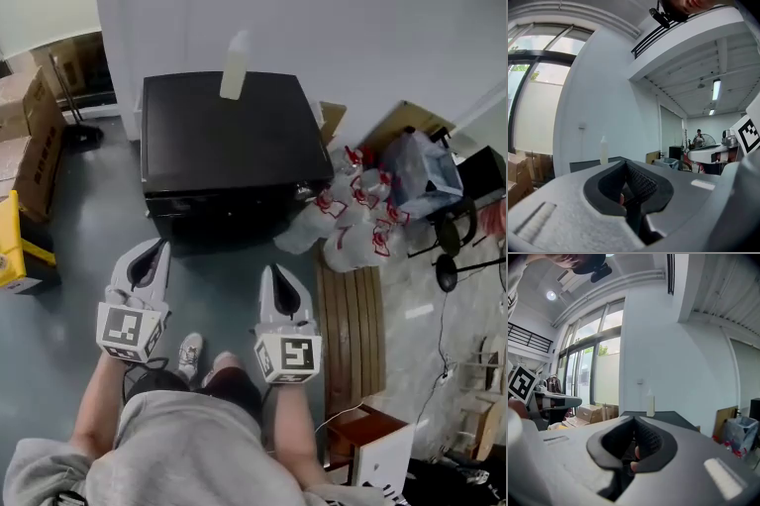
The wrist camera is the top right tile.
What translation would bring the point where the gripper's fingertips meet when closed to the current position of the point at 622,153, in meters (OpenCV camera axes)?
(-0.184, 0.433, 1.150)

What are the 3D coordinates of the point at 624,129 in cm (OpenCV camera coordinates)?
(-16.4, 5.8, 133.6)

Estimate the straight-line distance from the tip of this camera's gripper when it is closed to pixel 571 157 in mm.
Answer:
1075

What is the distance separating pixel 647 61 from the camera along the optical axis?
1.115 meters

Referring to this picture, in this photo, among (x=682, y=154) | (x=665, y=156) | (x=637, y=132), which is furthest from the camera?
(x=665, y=156)

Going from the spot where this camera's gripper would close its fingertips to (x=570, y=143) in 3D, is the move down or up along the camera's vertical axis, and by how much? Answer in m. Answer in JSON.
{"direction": "down", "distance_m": 0.178}

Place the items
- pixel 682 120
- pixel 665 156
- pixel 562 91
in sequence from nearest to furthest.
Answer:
pixel 562 91, pixel 665 156, pixel 682 120

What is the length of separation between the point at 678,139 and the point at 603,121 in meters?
4.049

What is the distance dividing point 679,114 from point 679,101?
114.0 centimetres

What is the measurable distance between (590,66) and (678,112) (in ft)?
13.867

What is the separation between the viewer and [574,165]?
0.450m

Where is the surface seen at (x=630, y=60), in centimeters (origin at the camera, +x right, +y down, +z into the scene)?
(-5.3, -180.7, 167.1)

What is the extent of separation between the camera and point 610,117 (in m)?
1.171

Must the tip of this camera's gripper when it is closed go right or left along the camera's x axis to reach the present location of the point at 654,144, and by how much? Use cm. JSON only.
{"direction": "right", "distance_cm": 53.1}

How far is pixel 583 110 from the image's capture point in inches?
35.01

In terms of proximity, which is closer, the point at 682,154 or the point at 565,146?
the point at 565,146

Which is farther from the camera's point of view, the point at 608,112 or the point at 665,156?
the point at 665,156

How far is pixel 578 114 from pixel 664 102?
9.391 ft

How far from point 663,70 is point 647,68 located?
55.7 centimetres

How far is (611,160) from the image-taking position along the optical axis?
741 millimetres

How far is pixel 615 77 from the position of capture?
129.8 centimetres

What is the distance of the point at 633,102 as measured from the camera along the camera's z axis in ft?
5.088

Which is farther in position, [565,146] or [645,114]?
[645,114]

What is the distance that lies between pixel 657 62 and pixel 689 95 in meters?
2.248

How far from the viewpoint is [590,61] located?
964mm

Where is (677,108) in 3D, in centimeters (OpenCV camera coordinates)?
(218.2, -85.0, 341.4)

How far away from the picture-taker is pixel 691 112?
4.445 meters
